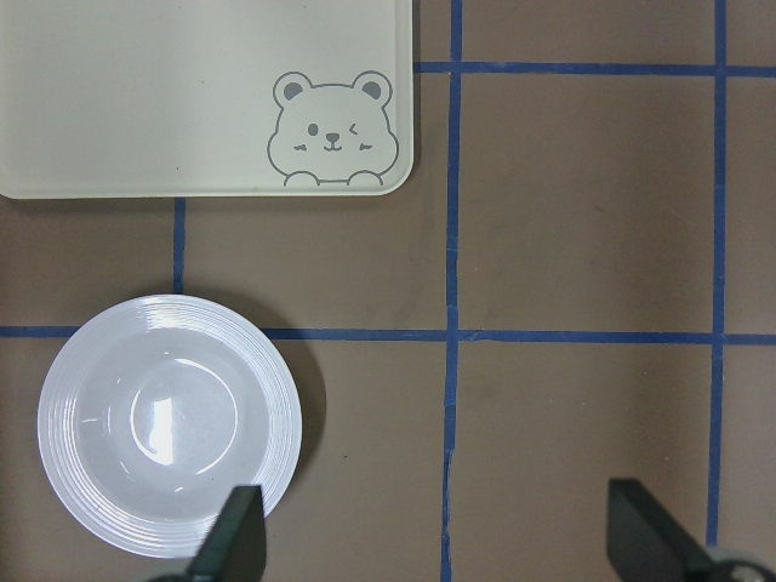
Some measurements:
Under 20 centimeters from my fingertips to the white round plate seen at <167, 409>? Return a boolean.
False
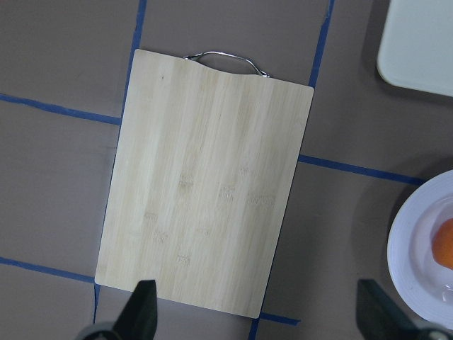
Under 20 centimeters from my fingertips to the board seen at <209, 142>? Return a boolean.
False
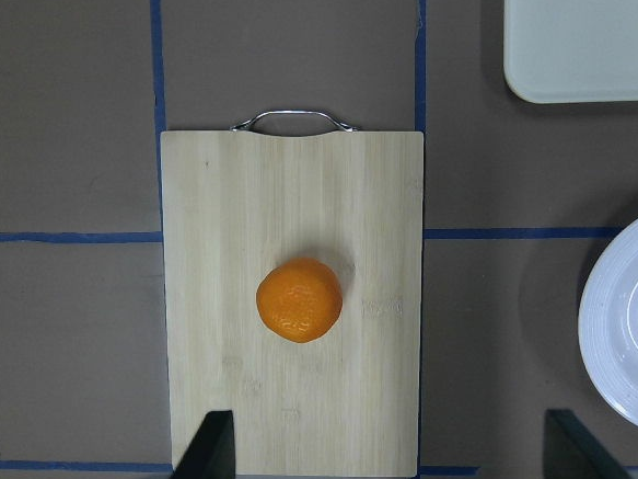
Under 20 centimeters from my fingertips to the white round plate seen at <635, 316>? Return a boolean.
False
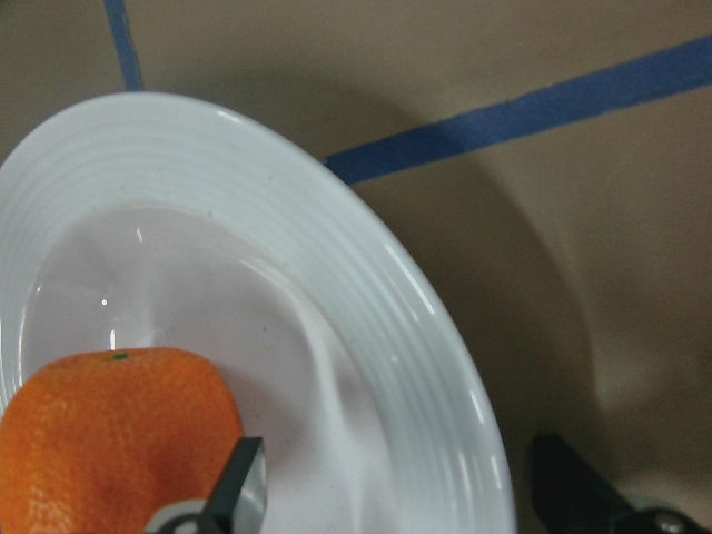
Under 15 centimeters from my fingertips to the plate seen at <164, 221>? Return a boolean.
True
